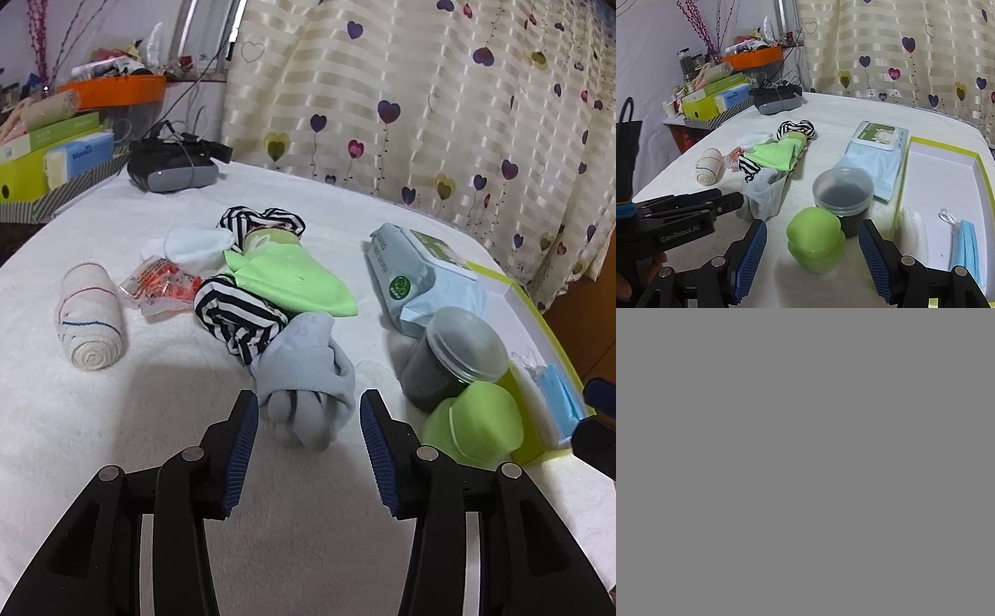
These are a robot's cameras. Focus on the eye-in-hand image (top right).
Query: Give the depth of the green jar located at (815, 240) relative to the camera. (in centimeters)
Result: 15.8 cm
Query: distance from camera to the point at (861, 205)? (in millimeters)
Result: 185 mm
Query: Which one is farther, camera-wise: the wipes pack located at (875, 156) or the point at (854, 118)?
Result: the point at (854, 118)
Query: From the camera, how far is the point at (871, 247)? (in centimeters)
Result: 8.8 cm
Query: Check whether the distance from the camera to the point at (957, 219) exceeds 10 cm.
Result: yes
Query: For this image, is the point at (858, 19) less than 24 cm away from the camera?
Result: no
